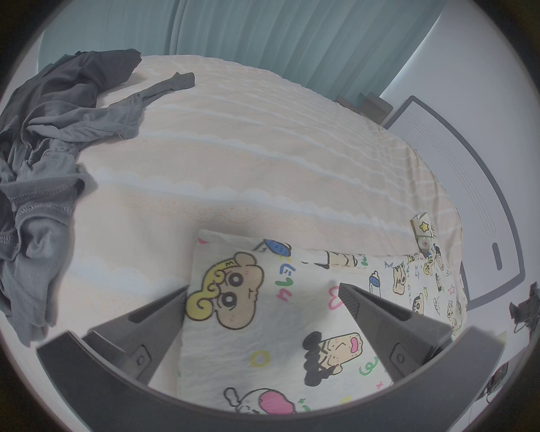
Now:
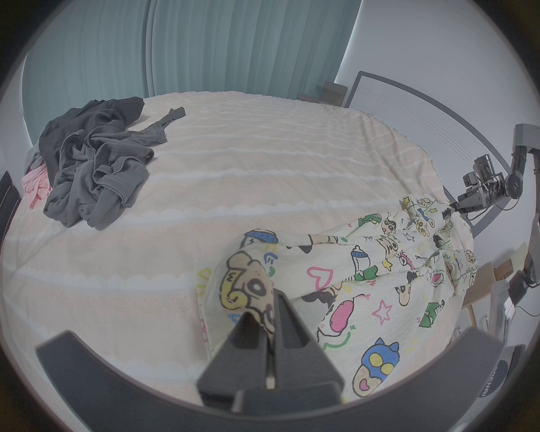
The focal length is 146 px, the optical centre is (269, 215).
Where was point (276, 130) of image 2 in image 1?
[328, 152]
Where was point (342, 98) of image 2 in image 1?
[384, 117]
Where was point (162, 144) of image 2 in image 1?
[123, 145]
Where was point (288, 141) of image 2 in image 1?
[347, 184]
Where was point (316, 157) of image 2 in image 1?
[381, 231]
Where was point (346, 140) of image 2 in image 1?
[398, 187]
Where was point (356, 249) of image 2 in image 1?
moved
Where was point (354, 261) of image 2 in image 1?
moved
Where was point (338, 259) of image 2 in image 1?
moved
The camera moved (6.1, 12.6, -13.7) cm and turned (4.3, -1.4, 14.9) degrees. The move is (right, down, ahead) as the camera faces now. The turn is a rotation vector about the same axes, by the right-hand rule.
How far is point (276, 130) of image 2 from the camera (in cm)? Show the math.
Match in image 1: (328, 152)
Lens distortion: too large to triangulate
Estimated depth ~ 38.1 cm
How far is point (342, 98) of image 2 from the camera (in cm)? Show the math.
Match in image 1: (384, 117)
Lens distortion: too large to triangulate
Estimated depth ~ 109.0 cm
